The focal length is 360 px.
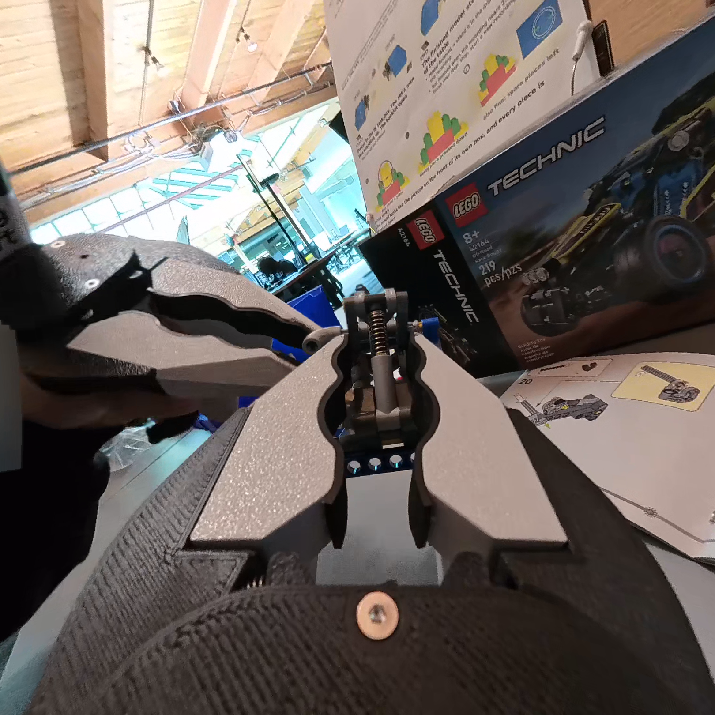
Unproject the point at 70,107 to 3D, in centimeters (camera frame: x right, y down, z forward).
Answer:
(-302.4, -263.7, 408.0)

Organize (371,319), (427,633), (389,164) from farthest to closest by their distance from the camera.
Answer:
(389,164)
(371,319)
(427,633)

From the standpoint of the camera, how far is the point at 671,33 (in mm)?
156

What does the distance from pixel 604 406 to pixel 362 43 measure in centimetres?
48.5

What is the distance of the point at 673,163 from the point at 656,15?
0.403 ft

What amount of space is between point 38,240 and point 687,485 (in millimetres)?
6407

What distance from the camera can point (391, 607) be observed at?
50mm

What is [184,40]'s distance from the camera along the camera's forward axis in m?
4.199

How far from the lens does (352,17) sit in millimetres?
444

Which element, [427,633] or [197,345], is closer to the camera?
[427,633]

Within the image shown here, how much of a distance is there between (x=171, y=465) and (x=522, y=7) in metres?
0.733

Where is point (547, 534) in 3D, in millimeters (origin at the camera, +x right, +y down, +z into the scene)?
(34, 32, 61)

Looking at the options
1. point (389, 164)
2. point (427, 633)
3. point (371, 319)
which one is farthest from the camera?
point (389, 164)

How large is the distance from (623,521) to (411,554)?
5.83 inches

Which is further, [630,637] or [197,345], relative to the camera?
[197,345]

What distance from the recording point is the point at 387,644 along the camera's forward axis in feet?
0.149

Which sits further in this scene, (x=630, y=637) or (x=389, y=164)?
(x=389, y=164)

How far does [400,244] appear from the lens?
25.1 centimetres

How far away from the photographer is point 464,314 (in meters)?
0.256

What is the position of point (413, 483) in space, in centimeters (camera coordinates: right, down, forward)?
(1.3, 2.8, 7.5)

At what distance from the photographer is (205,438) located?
25.99 inches

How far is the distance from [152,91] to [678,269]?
237.94 inches

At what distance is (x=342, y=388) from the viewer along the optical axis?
105 millimetres
